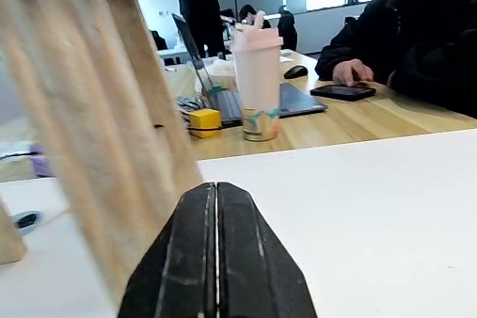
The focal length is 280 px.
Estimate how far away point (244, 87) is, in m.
0.48
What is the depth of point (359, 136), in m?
0.48
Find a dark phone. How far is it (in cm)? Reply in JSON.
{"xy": [345, 90], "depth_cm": 73.0}
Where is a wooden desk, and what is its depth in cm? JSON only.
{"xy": [404, 120], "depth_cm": 51.4}
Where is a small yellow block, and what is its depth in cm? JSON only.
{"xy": [206, 120], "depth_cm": 57.8}
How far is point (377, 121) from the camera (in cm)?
53.3
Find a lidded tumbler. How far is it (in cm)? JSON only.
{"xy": [259, 81], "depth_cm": 47.0}
